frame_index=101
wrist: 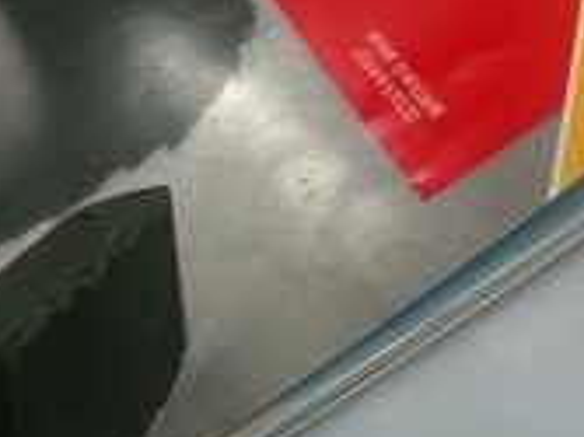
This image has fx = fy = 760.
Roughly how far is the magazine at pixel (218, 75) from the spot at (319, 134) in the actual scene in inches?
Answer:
It comes to 0.9 in.
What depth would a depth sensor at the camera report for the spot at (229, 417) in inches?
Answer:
About 4.8 in from the camera.
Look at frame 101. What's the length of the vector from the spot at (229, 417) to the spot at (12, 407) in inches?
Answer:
Estimated: 2.3 in.
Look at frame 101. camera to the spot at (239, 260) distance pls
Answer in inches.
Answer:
Depth: 5.2 in.
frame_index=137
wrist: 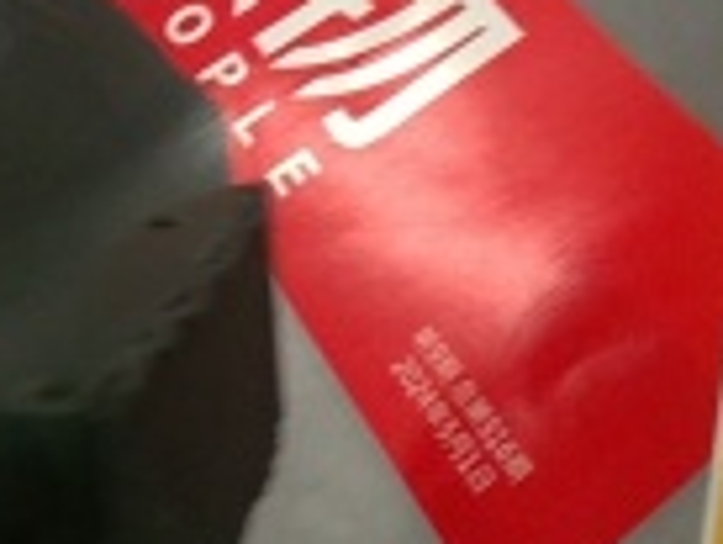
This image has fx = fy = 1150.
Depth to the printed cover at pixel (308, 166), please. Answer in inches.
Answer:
5.8 in, roughly.
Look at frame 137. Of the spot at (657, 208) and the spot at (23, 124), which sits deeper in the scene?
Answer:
The more distant is the spot at (23, 124).
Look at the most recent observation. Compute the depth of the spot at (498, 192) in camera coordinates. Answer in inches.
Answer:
Approximately 5.4 in.
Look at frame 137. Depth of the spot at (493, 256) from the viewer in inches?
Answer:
5.3 in or so.
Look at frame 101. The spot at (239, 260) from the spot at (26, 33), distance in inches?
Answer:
It comes to 2.6 in.
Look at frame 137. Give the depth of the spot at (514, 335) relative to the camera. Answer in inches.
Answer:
Close to 5.1 in.
